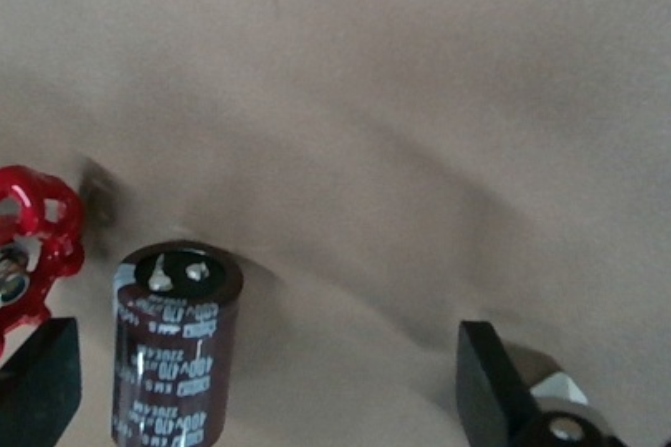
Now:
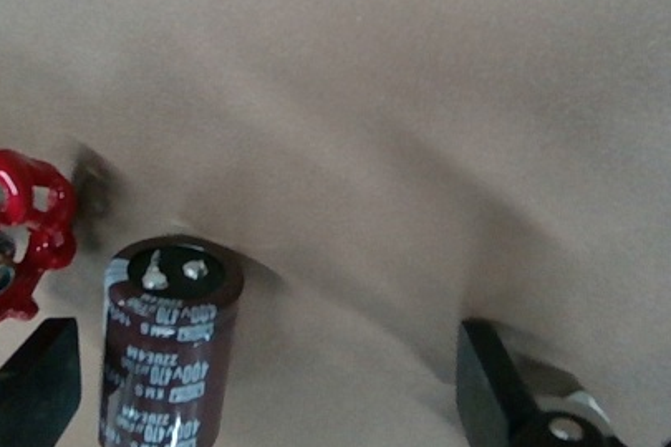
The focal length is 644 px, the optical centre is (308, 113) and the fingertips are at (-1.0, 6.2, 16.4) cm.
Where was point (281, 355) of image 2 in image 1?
[280, 349]
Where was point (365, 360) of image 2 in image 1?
[359, 352]
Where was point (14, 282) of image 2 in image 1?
[28, 289]
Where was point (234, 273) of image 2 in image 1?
[234, 274]
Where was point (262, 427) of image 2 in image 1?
[265, 418]
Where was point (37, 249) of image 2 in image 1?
[48, 257]
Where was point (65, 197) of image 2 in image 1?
[73, 209]
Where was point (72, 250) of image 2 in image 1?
[80, 258]
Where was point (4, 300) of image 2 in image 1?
[19, 306]
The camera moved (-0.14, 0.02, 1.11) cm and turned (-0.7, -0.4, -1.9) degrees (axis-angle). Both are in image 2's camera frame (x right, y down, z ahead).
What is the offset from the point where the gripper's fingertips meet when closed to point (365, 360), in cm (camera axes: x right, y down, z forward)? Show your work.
Same point in image 1: (359, 352)
Lens distortion: small
Without the rotation = (359, 352) rotated by (0.7, 0.4, 1.9) degrees = (355, 345)
Disparity in y = 345 - 360 = -15 px
Pixels from centre = 345 - 113 = 232 px
Depth = (focal length · move down - pixels from centre · move ahead) / disparity = (644 · 0.02 - 232 · 1.11) / (-15) = (12.88 - 257.52) / (-15) = -244.64 / (-15) = 16.3 cm
Right of the camera = (x - centre x) · depth / focal length = (365 - 308) · 16.3 / 644 = 1.4 cm
Down from the camera = (y - centre y) · depth / focal length = (360 - 113) · 16.3 / 644 = 6.3 cm
Offset = (right, down, depth) - fingertips = (1.4, 6.3, 16.3) - (-1.0, 6.2, 16.4) = (2.4, 0.1, -0.1) cm
Between the fingers? maybe
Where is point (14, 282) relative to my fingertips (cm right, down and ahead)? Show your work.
Same point in image 1: (28, 289)
Lens distortion: small
Without the rotation = (28, 289) rotated by (0.7, 0.4, 1.9) degrees = (29, 271)
Disparity in x = 29 - 14 = 15 px
Pixels from centre = 29 - 308 = -279 px
Depth = (focal length · move right - pixels from centre · move ahead) / disparity = (644 · (-0.14) - (-279) · 1.11) / 15 = (-90.16 - (-309.69)) / 15 = 219.53 / 15 = 14.6 cm
Right of the camera = (x - centre x) · depth / focal length = (14 - 308) · 14.6 / 644 = -6.7 cm
Down from the camera = (y - centre y) · depth / focal length = (282 - 113) · 14.6 / 644 = 3.8 cm
Offset = (right, down, depth) - fingertips = (-6.7, 3.8, 14.6) - (-1.0, 6.2, 16.4) = (-5.7, -2.4, -1.8) cm
Between the fingers? no
